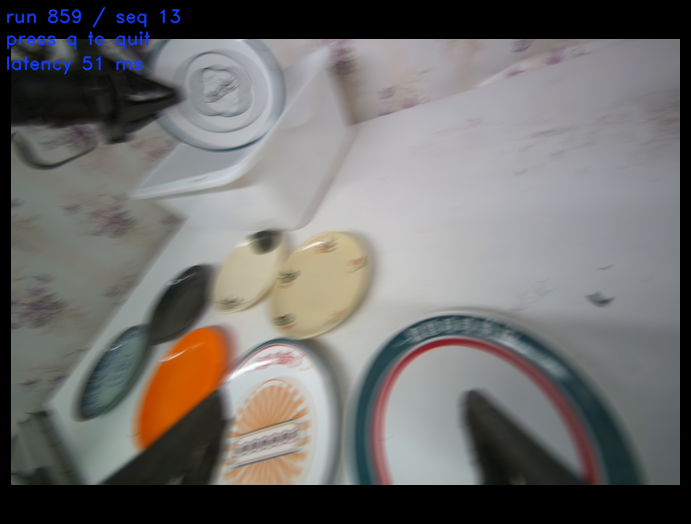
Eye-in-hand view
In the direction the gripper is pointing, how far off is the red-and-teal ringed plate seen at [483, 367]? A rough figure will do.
Approximately 8 centimetres.

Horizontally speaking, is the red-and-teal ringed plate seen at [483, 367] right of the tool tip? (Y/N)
Y.

